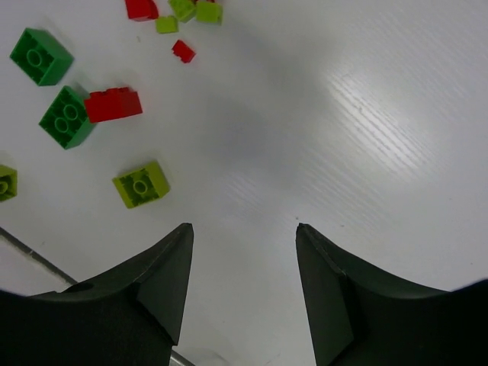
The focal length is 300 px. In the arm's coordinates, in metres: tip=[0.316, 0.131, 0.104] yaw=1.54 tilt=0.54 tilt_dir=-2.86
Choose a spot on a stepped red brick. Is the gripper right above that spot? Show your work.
Stepped red brick: pixel (116, 103)
Going straight down, the gripper lands at: (270, 164)
Gap right in the image ≈ -0.120 m
Gap up in the image ≈ 0.053 m
Image right, in the arm's axes = (cos(yaw), sin(yaw)) = (cos(1.54), sin(1.54)) = (0.031, 1.000)
Image up, in the arm's axes = (-sin(yaw), cos(yaw)) = (-1.000, 0.031)
Move = gap right * image right + gap up * image up = -0.120 * (0.031, 1.000) + 0.053 * (-1.000, 0.031) = (-0.057, -0.118) m
Target = tip + move = (0.316, 0.131) + (-0.057, -0.118) = (0.259, 0.013) m
Distance to move = sqrt((-0.057)^2 + (-0.118)^2) = 0.131 m
Lined up (within 0.02 m)? 0.131 >= 0.02, so no
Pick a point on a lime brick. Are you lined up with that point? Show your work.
Lime brick: pixel (142, 186)
Going straight down, the gripper lands at: (270, 164)
Gap right in the image ≈ -0.116 m
Gap up in the image ≈ -0.022 m
Image right, in the arm's axes = (cos(yaw), sin(yaw)) = (cos(1.54), sin(1.54)) = (0.031, 1.000)
Image up, in the arm's axes = (-sin(yaw), cos(yaw)) = (-1.000, 0.031)
Move = gap right * image right + gap up * image up = -0.116 * (0.031, 1.000) + (-0.022) * (-1.000, 0.031) = (0.018, -0.117) m
Target = tip + move = (0.316, 0.131) + (0.018, -0.117) = (0.334, 0.014) m
Distance to move = sqrt(0.018^2 + (-0.117)^2) = 0.118 m
Lined up (within 0.02 m)? 0.118 >= 0.02, so no
